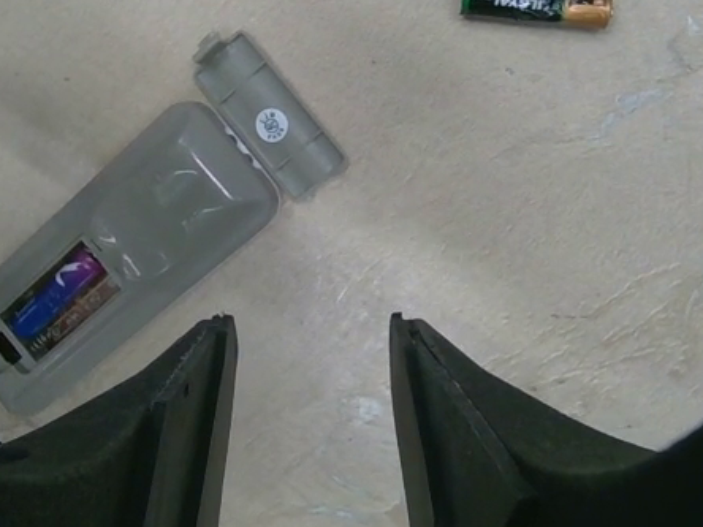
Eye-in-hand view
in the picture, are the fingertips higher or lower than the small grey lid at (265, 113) lower
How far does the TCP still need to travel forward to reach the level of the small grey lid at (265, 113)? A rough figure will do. roughly 0.09 m
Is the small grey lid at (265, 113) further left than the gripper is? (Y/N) Y
